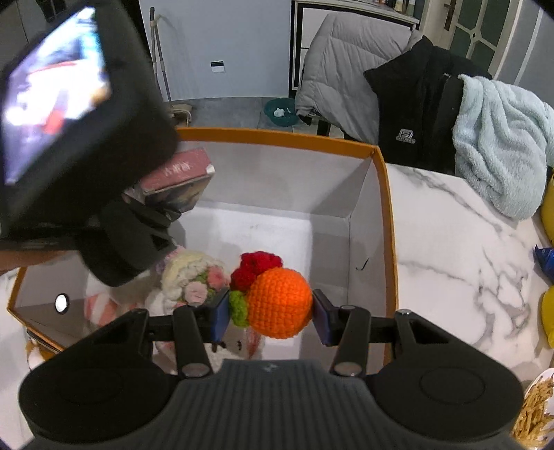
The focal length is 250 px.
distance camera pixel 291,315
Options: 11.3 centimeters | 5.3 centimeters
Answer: 11.3 centimeters
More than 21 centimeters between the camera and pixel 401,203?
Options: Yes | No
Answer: Yes
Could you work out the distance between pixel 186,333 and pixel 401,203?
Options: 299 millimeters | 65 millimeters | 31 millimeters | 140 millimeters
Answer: 299 millimeters
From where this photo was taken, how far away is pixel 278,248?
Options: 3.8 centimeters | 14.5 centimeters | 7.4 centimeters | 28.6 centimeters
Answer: 28.6 centimeters
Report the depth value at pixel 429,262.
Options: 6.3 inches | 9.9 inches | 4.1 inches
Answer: 9.9 inches
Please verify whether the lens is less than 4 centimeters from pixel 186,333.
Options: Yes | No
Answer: No
